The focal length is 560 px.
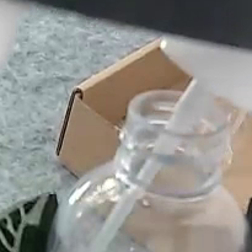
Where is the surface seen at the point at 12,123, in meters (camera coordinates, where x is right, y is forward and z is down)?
(-0.063, 0.308, -0.001)

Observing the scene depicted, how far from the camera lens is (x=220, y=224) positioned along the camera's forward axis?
0.360 feet

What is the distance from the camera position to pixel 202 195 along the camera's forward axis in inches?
4.16

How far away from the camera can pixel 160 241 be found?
0.347 ft

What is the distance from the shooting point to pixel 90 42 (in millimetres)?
372

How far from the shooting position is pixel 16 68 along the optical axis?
1.114 ft

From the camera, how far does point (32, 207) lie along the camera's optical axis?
12.2 cm

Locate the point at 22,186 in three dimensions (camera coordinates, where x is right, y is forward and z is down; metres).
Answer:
(-0.052, 0.281, 0.030)

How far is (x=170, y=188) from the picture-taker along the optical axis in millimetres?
104

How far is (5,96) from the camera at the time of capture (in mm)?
322

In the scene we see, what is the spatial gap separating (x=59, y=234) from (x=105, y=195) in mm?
14

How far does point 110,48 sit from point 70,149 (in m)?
0.115

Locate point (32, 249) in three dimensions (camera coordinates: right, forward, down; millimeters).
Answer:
(-19, 115, 25)

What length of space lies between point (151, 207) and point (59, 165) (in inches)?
7.57

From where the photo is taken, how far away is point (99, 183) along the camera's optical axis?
114 mm
